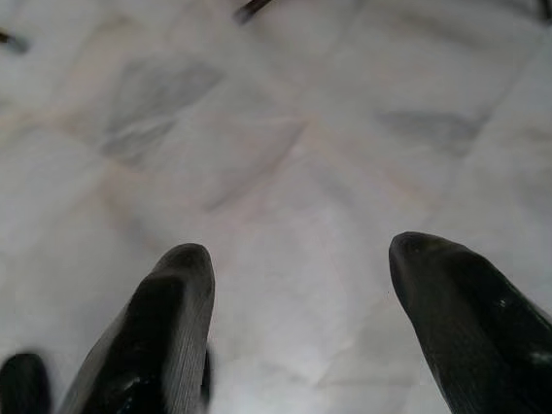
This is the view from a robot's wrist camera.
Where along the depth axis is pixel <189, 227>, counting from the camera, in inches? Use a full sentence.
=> Measured from the camera, pixel <189, 227> is 27.0in away.
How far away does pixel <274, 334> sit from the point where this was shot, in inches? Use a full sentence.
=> Pixel <274, 334> appears at a camera distance of 25.4in.
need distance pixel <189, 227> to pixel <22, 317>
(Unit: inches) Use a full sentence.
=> The distance separating pixel <189, 227> and pixel <22, 317> is roughly 12.2in.
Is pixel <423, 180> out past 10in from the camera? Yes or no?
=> Yes.
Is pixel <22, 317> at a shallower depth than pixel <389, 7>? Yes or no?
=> Yes.
